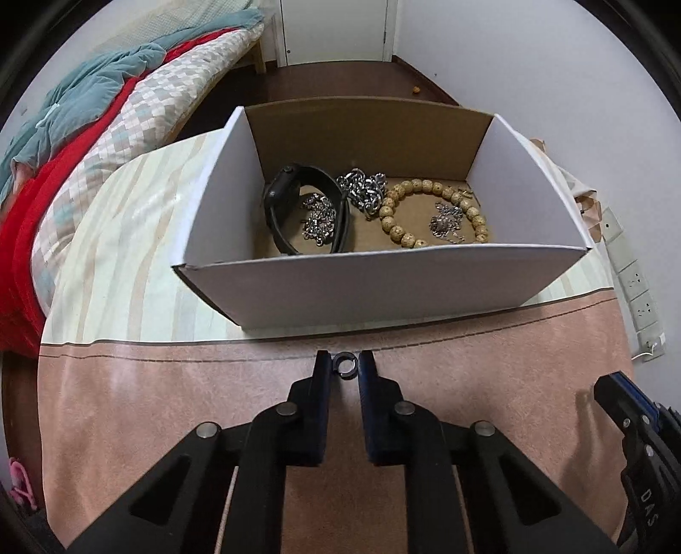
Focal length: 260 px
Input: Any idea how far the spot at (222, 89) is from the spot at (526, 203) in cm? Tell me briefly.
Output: Looks like 202 cm.
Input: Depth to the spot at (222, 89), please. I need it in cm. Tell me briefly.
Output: Somewhere near 128 cm.
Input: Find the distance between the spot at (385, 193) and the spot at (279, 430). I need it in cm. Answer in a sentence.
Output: It's about 16 cm.
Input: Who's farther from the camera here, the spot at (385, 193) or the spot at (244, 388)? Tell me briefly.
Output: The spot at (385, 193), by depth.
